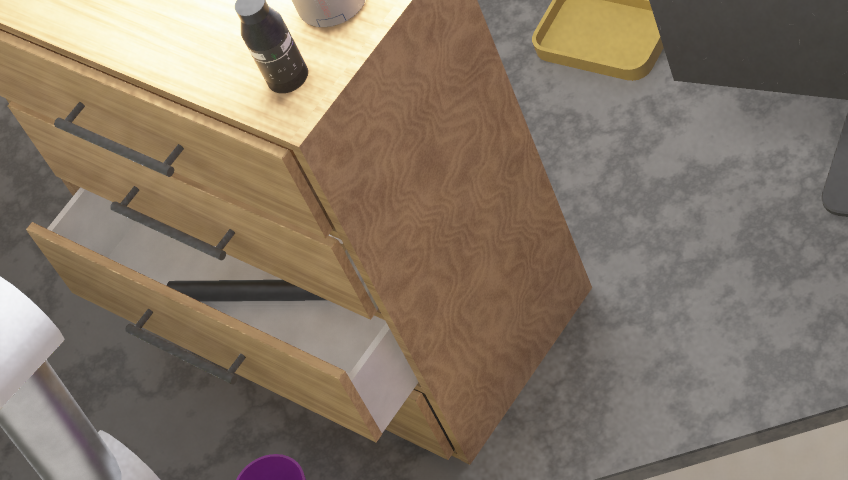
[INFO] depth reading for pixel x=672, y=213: 2.8m.
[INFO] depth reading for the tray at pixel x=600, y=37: 2.9m.
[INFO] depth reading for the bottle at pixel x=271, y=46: 2.1m.
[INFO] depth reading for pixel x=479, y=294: 2.5m.
